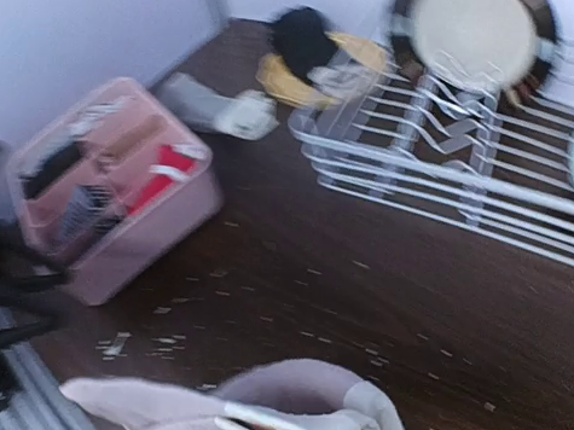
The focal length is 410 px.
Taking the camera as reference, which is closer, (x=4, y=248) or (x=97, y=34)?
(x=4, y=248)

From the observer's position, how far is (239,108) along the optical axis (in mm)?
579

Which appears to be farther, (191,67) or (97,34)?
(191,67)

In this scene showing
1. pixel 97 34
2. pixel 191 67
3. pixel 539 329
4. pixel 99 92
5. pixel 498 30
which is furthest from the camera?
pixel 191 67

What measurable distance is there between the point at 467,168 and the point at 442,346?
22.1 centimetres

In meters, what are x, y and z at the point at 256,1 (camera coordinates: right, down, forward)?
(-0.068, -0.430, 0.754)

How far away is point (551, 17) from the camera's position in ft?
1.183

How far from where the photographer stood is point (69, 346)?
1.438 ft

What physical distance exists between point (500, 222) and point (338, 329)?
21.5 centimetres

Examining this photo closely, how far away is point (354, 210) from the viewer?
46.7cm

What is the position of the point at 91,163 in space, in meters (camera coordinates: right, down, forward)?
(-0.267, -0.070, 0.515)

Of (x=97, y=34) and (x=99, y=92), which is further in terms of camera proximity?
(x=97, y=34)

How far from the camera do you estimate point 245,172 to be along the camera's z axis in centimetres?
53.9

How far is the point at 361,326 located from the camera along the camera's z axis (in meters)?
0.385

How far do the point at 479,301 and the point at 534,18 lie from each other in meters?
0.331

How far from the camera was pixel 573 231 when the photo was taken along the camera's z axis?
15.10 inches

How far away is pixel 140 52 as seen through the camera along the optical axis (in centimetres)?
74.0

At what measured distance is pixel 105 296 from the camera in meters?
0.453

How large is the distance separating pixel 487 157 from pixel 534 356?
0.250 metres

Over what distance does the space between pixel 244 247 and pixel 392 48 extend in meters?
0.321

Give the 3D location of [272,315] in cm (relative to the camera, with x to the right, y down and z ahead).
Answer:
(-1.6, 10.3, 41.2)

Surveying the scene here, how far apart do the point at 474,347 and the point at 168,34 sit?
0.778 m

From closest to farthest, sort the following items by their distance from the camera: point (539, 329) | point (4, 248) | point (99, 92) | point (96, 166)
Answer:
1. point (4, 248)
2. point (539, 329)
3. point (96, 166)
4. point (99, 92)
